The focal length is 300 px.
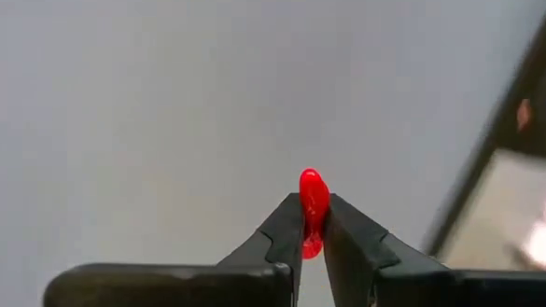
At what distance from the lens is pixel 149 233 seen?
18.9 centimetres

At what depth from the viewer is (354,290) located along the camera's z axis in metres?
0.060

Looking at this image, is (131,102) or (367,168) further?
(367,168)

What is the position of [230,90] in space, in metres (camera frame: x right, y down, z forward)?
(-0.023, -0.034, 0.164)

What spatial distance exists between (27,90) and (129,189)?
0.222 ft

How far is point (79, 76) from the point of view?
14.5 cm

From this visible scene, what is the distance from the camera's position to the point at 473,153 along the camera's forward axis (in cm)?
22.4

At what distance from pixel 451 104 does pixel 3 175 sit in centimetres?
26.6

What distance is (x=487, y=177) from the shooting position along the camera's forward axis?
239 millimetres

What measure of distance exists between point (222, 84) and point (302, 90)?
0.045 meters

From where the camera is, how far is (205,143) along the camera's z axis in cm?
17.3

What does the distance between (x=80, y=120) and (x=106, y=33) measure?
46mm

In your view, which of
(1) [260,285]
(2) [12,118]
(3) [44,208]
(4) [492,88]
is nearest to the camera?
(1) [260,285]

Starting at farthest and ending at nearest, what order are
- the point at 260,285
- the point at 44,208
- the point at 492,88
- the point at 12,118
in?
the point at 492,88, the point at 44,208, the point at 12,118, the point at 260,285

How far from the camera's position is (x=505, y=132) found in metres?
0.222

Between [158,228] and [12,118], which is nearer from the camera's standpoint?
[12,118]

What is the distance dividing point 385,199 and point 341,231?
16.2 centimetres

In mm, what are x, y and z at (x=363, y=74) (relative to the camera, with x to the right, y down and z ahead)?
(53, -47, 177)

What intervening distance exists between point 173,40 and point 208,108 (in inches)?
1.48

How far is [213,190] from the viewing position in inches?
7.35

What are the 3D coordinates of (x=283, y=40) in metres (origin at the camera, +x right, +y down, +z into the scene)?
(0.005, -0.059, 0.159)

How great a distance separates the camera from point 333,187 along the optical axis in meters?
0.207

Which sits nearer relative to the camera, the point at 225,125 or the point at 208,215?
the point at 225,125
